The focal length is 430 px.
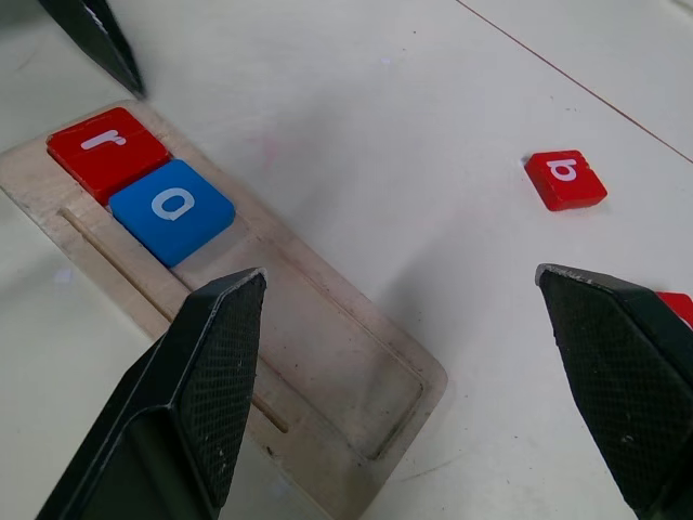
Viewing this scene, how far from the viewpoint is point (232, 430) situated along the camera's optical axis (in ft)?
0.246

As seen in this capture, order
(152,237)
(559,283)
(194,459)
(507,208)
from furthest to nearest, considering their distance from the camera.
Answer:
(507,208) → (152,237) → (559,283) → (194,459)

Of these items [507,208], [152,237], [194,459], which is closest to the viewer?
[194,459]

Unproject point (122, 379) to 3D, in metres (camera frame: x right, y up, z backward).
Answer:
(-0.031, -0.017, -0.061)

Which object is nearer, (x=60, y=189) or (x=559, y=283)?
(x=559, y=283)

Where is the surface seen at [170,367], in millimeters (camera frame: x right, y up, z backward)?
(-25, -15, -61)

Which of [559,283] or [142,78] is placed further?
[142,78]

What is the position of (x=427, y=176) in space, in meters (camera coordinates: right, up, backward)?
(0.042, 0.041, -0.208)

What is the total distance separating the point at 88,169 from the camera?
15.3 centimetres

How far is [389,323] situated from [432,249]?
0.042 meters

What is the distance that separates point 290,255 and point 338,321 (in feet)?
0.107

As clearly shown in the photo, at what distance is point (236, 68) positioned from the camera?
0.209 metres

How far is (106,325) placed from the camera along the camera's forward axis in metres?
0.147

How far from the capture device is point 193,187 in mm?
159

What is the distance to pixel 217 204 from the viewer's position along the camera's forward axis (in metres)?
0.159

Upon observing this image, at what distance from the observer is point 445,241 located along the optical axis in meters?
0.192

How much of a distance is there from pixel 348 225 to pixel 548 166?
0.110m

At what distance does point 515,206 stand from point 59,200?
19.8cm

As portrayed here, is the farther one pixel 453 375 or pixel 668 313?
pixel 453 375

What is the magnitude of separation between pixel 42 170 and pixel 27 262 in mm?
35

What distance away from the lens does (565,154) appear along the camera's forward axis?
220mm

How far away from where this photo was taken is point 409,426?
15.0 cm

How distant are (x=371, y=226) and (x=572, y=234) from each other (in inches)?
4.08
